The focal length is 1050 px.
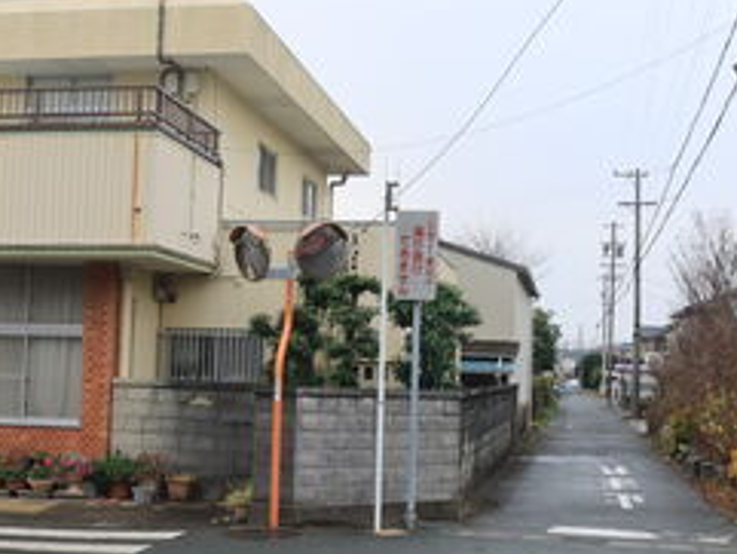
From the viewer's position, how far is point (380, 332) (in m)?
14.5

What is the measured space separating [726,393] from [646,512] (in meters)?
5.60

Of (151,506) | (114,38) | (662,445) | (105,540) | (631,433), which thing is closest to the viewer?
(105,540)

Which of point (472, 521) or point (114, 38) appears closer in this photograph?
point (472, 521)

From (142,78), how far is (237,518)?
878 centimetres

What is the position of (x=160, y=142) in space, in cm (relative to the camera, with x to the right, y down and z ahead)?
(-306, -198, 1588)

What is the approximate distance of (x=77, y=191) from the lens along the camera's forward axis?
15695mm

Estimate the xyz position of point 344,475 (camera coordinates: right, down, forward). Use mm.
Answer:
(-312, 2662, 13987)

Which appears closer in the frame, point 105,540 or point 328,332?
point 105,540

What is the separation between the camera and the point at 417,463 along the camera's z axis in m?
14.3

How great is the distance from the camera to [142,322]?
56.5 feet

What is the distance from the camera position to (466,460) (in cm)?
1590

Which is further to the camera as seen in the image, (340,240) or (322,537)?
(340,240)

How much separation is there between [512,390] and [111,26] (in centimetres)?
1234

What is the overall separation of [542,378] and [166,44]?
34970 millimetres

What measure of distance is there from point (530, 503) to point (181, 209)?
23.4ft

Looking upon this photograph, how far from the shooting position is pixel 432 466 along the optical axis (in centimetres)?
1449

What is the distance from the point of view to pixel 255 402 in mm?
14414

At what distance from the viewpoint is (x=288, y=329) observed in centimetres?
1432

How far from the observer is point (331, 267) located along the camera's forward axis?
49.7ft

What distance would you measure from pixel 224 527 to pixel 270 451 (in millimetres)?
1162

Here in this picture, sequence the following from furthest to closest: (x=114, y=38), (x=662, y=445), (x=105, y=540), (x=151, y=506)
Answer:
(x=662, y=445)
(x=114, y=38)
(x=151, y=506)
(x=105, y=540)

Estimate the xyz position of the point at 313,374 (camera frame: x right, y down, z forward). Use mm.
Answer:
(-768, 1407, 15035)
